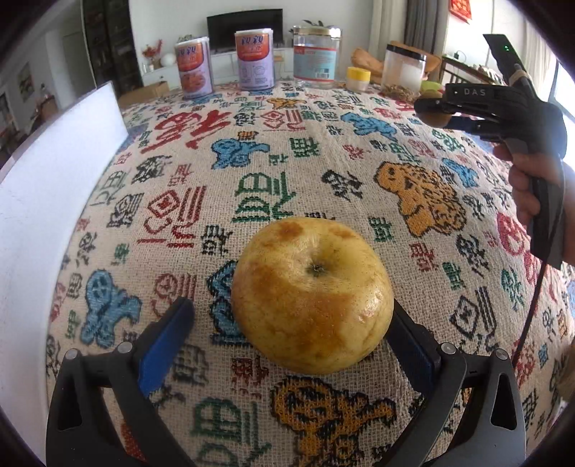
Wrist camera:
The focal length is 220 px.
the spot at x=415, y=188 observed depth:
6.6 in
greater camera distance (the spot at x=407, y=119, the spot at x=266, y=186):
The spot at x=407, y=119
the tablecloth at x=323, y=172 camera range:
6.9 in
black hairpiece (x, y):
Can't see any black hairpiece
